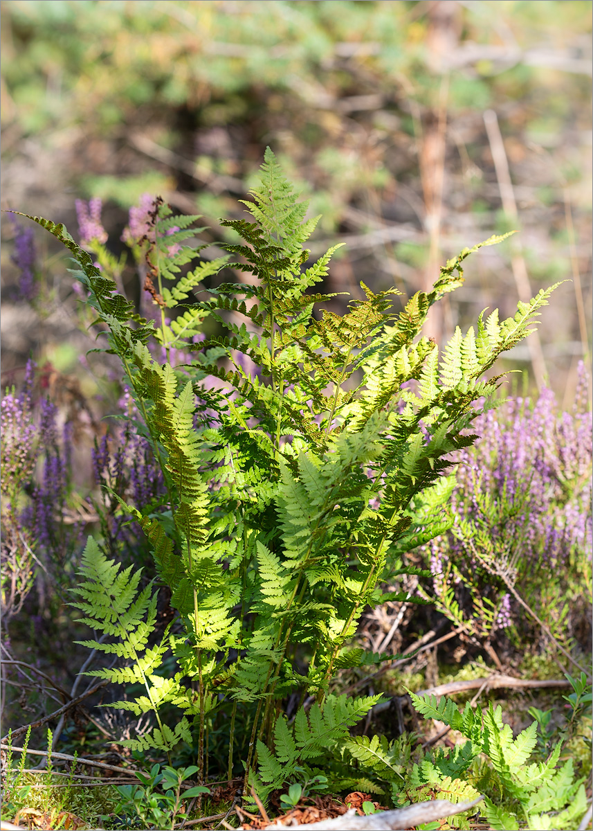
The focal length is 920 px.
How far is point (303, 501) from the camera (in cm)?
65.9
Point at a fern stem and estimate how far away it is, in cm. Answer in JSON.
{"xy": [160, 285], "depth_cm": 80.0}
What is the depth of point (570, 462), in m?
0.987
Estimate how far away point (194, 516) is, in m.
0.674
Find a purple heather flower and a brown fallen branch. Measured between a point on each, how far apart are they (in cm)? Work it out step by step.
Purple heather flower: pixel (25, 258), depth ≈ 120.0 cm
Brown fallen branch: pixel (477, 685), depth ≈ 87.3 cm
Offset in the image plane ≈ 70.2 cm
Depth offset = 120.0 - 87.3 = 32.7 cm
Total distance = sqrt(offset in the image plane^2 + depth offset^2) = sqrt(70.2^2 + 32.7^2) = 77.4 cm
